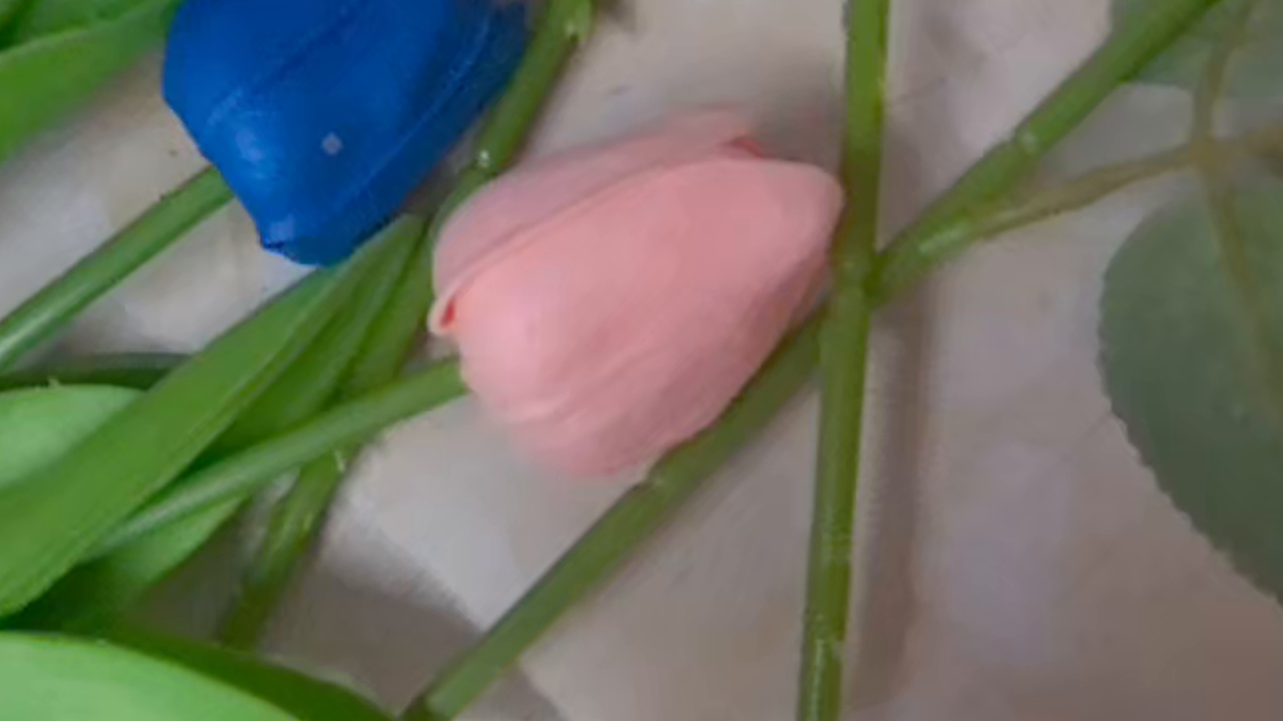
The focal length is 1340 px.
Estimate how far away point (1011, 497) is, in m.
0.161
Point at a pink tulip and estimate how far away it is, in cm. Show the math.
Pixel: (634, 265)
Endpoints: (477, 399), (783, 161)
Span in pixels = √((783 − 477)² + (399 − 161)²) = 388 px
True span ≈ 3.9 cm
Depth = focal length × true span / span in pixels = 1340 × 3.9 / 388 = 13.5 cm
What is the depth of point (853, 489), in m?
0.156
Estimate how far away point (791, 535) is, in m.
0.164
